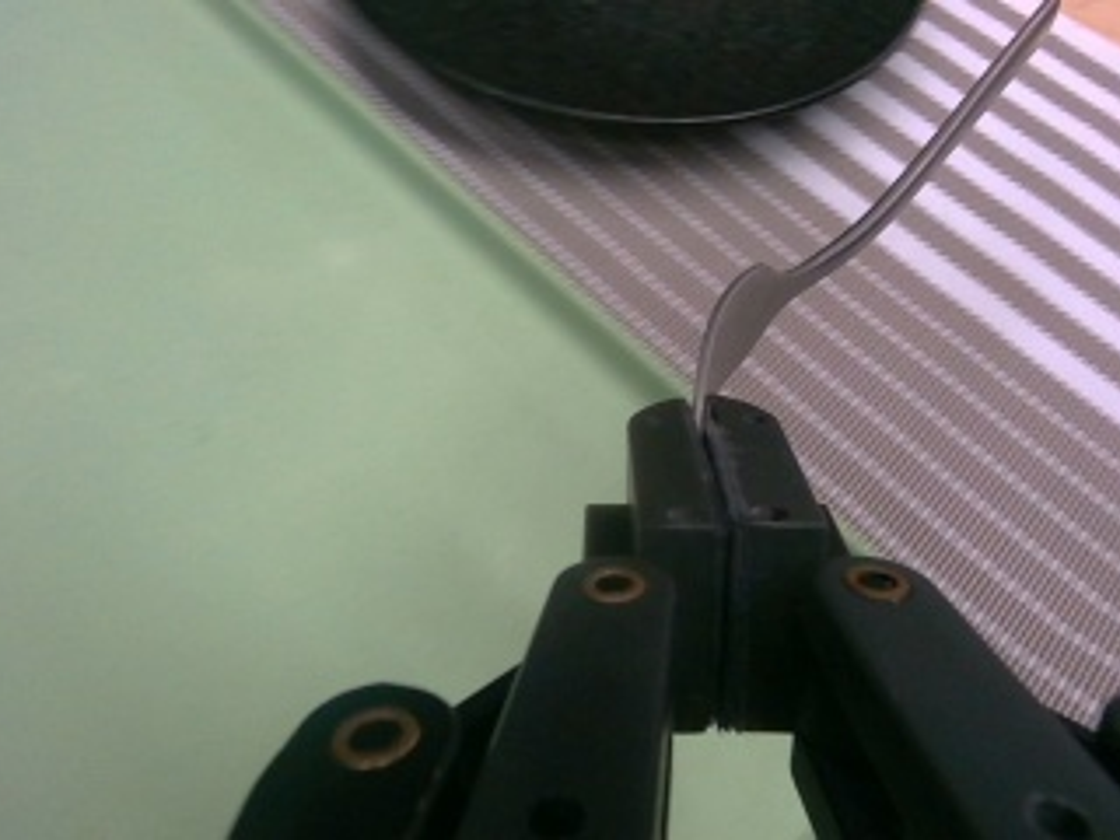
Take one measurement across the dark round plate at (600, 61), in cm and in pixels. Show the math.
True size ≈ 13.9 cm
Opposite edges: (421, 61), (876, 61)
Size in pixels = 876 - 421 = 455 px
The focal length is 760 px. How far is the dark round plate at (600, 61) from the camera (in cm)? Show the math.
Distance = focal length × true size / size in pixels = 760 × 13.9 / 455 = 23.2 cm
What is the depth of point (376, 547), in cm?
17.3
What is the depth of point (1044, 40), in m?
0.281
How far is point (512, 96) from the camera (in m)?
0.210
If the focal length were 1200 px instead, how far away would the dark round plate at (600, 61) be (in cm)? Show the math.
Distance = focal length × true size / size in pixels = 1200 × 13.9 / 455 = 36.7 cm
